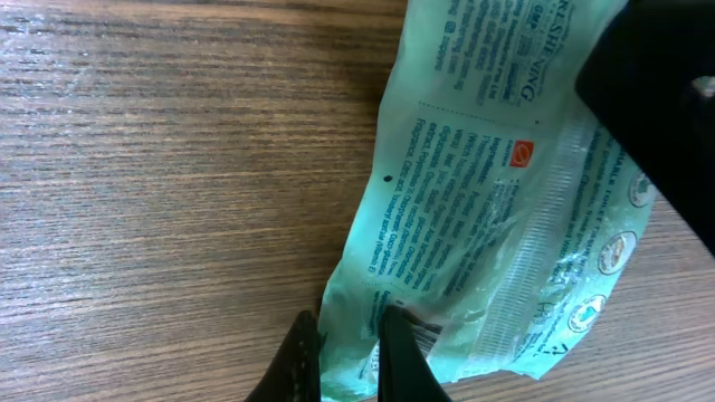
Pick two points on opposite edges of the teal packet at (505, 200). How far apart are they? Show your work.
True span ~ 7.1 cm
Opposite edges: (362, 200), (651, 200)
Apparent span = 651 - 362 = 289 px
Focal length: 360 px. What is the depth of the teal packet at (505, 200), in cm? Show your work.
Distance = focal length * true span / apparent span = 360 * 7.1 / 289 = 8.8 cm
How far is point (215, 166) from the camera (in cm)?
8.1
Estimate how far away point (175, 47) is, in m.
0.070
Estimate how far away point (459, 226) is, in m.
0.086
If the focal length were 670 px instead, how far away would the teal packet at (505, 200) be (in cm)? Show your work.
Distance = focal length * true span / apparent span = 670 * 7.1 / 289 = 16.5 cm
